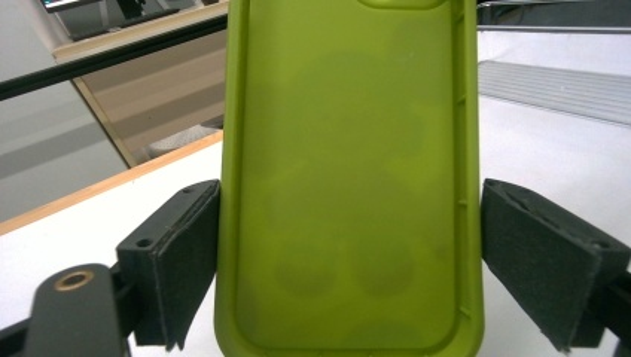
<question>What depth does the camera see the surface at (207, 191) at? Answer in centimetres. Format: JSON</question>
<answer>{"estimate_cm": 8.6}</answer>
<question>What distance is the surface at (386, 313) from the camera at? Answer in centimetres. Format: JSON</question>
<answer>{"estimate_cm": 8.5}</answer>
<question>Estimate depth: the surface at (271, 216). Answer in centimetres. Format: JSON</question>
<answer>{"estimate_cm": 9.1}</answer>
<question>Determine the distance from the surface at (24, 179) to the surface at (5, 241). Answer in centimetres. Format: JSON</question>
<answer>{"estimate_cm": 110.6}</answer>
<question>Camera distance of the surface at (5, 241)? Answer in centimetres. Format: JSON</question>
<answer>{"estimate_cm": 33.2}</answer>
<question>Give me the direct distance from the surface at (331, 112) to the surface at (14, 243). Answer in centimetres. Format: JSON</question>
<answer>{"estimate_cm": 39.4}</answer>
